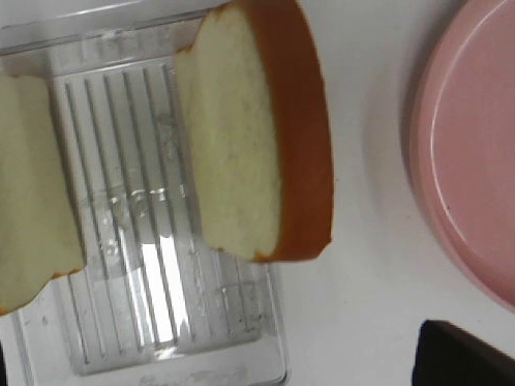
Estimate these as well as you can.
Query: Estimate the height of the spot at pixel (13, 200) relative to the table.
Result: Measured up from the table, the spot at pixel (13, 200) is at 0.082 meters.
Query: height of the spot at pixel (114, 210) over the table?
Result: The spot at pixel (114, 210) is 0.000 meters above the table.
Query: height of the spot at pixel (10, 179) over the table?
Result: Measured up from the table, the spot at pixel (10, 179) is at 0.081 meters.
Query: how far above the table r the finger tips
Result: The tool tip's height over the table is 0.187 meters.
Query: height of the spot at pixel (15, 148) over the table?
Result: The spot at pixel (15, 148) is 0.072 meters above the table.
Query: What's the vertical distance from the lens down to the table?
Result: The camera is 0.304 meters above the table.
